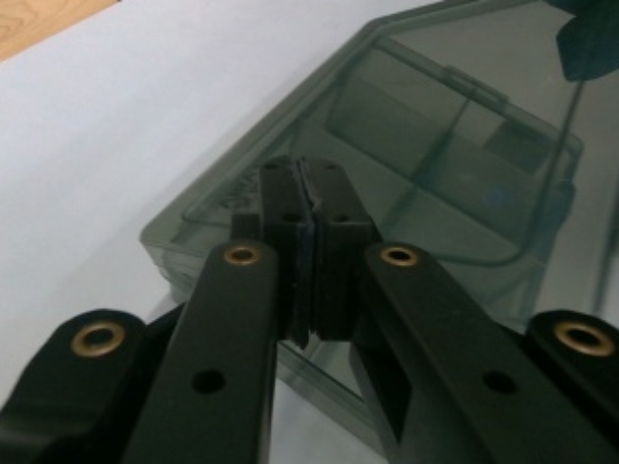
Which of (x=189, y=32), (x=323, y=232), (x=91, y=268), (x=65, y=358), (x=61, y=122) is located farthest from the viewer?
(x=189, y=32)

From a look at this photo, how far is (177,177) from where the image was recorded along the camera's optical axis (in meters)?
0.222

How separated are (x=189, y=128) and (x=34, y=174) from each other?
3.37 inches

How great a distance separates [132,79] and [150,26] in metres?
0.056

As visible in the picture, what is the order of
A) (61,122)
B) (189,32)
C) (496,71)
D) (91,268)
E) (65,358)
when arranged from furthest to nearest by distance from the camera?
(496,71) > (189,32) > (61,122) > (91,268) > (65,358)

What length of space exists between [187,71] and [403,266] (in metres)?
0.237

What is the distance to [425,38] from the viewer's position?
352mm

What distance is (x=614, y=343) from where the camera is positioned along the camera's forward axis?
68mm

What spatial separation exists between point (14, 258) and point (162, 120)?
0.358ft

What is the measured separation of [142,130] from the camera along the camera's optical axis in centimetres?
23.3

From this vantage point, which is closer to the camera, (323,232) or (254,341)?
(254,341)

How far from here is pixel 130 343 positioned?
0.061 metres

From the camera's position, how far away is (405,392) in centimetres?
7.7

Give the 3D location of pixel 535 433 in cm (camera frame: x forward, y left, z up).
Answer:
(5.0, -2.5, -2.2)

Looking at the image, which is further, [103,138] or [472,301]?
[103,138]

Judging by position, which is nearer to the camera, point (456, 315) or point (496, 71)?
point (456, 315)

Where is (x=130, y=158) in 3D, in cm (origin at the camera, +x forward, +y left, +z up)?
(22.1, 9.7, 4.0)

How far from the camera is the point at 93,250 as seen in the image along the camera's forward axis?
18.9 centimetres

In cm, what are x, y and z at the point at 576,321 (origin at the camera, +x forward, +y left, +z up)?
(7.1, -4.2, -1.4)

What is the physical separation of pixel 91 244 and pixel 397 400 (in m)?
0.165

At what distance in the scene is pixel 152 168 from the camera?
8.70 inches

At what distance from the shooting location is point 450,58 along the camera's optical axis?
345 millimetres

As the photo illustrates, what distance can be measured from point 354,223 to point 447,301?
0.026 m
